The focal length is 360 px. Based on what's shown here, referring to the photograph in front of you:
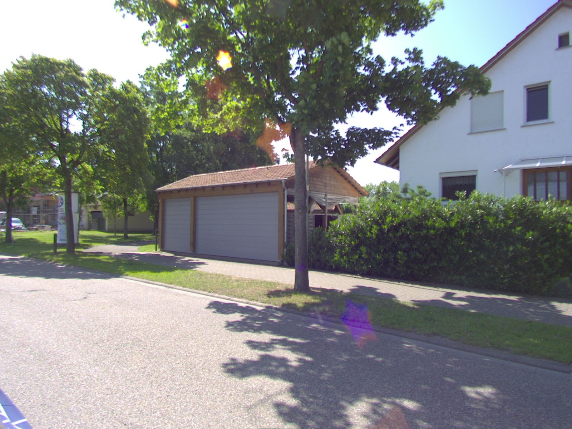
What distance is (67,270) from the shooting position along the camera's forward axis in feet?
38.8

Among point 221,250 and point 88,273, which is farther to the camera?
point 221,250

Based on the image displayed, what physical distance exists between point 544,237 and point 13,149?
18.1 metres

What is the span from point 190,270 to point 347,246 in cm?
528

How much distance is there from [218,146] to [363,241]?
76.4ft

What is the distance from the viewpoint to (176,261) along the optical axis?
577 inches

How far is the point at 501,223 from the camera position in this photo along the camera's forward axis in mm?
8438

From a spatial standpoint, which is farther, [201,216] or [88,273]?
[201,216]

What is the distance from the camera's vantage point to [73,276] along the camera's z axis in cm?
1020

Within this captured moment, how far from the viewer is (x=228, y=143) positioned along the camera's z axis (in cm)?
3363

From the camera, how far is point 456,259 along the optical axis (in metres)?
9.00

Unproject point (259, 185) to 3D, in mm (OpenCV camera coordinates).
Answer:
(-1061, -1128, 14024)

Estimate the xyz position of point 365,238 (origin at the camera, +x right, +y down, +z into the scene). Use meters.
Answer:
(2.35, 0.68, 10.63)

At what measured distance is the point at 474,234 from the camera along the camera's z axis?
892cm

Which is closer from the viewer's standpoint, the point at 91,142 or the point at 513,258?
the point at 513,258

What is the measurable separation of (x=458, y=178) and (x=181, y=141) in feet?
81.3

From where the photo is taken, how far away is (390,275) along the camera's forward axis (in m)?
10.1

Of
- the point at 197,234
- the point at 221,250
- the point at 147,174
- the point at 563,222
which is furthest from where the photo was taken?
the point at 147,174

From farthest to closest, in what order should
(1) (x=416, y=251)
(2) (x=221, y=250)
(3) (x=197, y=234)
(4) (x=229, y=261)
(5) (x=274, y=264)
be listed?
(3) (x=197, y=234) → (2) (x=221, y=250) → (4) (x=229, y=261) → (5) (x=274, y=264) → (1) (x=416, y=251)

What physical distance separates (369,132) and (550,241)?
182 inches

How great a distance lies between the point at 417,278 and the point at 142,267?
9.09 m

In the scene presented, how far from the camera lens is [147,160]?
1756 cm

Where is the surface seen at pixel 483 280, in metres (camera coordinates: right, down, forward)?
(4.71, 1.52, 8.70)
